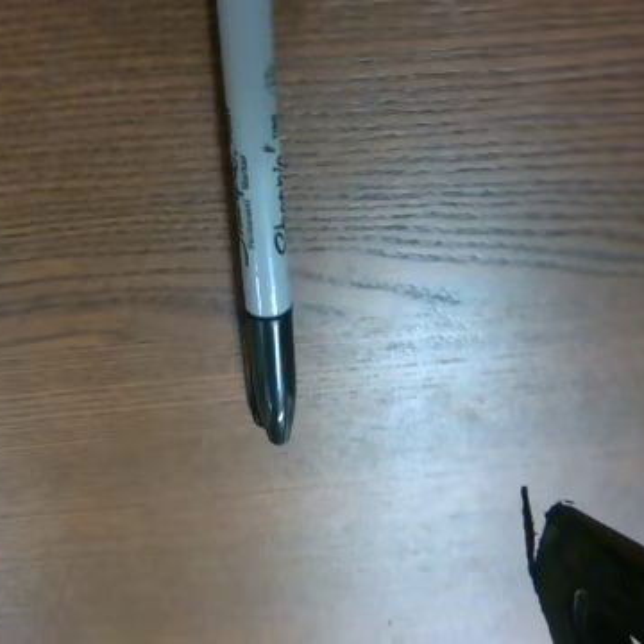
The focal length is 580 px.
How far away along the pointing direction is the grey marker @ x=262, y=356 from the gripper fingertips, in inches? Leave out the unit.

2.9

